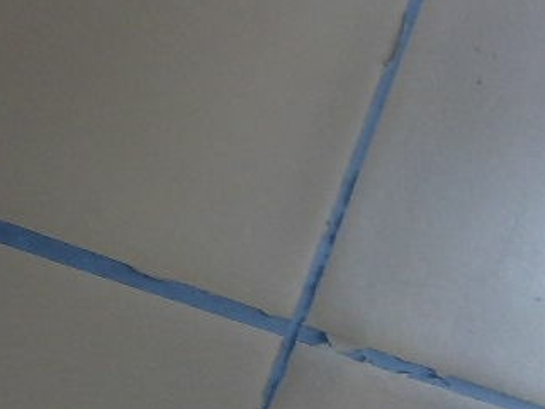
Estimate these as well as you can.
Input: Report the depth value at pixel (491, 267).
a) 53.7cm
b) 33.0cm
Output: a
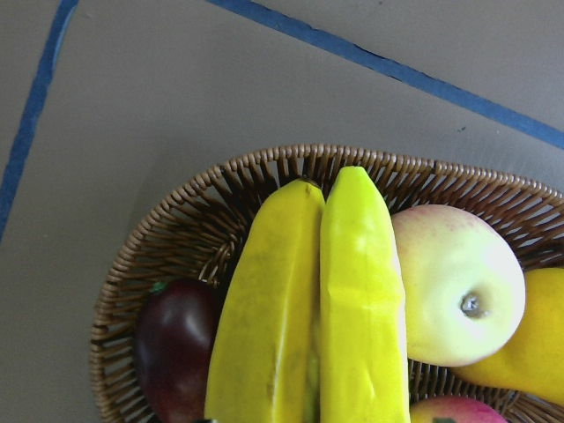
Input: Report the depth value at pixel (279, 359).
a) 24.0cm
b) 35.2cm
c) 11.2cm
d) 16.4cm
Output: d
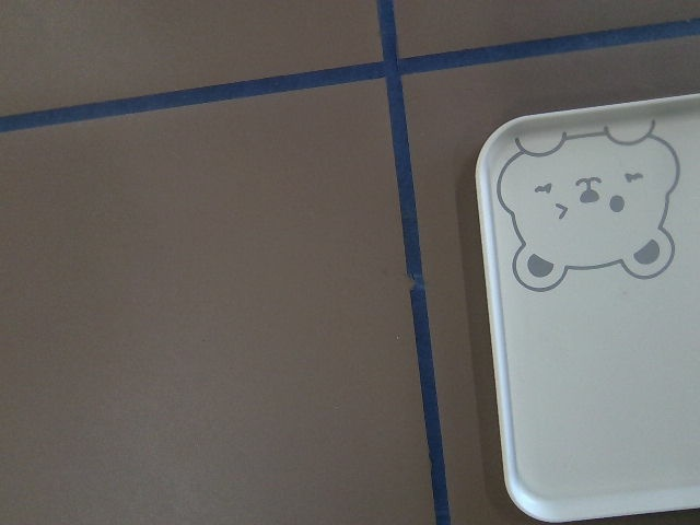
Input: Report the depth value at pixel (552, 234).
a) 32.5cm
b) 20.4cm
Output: a
